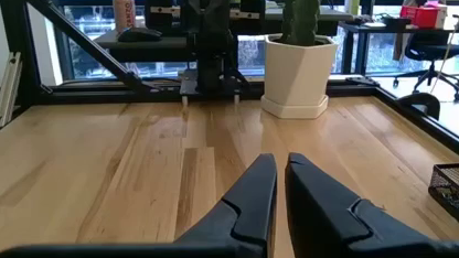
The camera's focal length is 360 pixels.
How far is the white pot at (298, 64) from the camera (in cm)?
66.6
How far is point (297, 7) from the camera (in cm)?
62.8
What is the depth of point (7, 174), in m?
0.463
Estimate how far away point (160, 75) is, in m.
0.939
